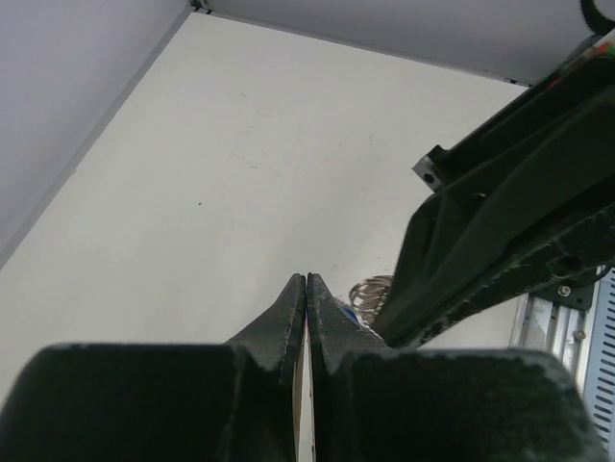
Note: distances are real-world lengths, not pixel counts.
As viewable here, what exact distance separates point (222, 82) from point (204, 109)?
0.065 meters

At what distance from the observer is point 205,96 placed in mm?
660

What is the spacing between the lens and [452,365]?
3.3 centimetres

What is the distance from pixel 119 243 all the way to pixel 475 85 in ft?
2.030

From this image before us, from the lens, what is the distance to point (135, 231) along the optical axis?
56.7 centimetres

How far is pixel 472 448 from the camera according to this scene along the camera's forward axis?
0.029m

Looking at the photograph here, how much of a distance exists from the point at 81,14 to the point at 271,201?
418 millimetres

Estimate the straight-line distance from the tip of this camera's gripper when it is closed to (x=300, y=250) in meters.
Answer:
0.382

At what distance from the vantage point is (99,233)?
1.875ft

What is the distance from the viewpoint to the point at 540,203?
127 mm

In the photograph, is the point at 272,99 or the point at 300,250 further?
the point at 272,99

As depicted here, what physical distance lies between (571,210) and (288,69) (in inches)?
24.51

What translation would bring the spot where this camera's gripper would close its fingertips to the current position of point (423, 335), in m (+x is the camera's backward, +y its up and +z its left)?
(0.000, -0.022, -0.046)

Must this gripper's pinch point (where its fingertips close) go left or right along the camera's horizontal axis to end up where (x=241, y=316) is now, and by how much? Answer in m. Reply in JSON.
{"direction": "left", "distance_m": 0.088}

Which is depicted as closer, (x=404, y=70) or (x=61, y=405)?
(x=61, y=405)

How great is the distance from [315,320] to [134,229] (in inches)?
21.37

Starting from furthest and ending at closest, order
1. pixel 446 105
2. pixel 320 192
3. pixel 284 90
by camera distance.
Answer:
pixel 284 90, pixel 446 105, pixel 320 192

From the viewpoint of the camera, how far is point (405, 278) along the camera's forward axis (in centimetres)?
17.2

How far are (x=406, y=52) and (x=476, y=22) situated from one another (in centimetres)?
12.3

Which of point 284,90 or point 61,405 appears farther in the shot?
point 284,90

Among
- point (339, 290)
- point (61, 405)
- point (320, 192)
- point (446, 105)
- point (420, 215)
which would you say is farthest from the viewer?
point (446, 105)

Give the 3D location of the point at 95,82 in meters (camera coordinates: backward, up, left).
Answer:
(-0.640, 0.261, 0.364)

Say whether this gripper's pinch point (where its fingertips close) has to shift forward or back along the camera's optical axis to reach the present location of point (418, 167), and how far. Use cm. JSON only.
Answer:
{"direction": "forward", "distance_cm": 4.6}

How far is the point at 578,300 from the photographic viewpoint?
46.8cm

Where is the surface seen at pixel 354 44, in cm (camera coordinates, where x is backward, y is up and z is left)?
(-69.3, 35.1, -8.6)

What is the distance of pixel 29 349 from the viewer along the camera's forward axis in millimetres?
510

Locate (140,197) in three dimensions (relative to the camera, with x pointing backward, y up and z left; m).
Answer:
(-0.590, 0.058, 0.263)
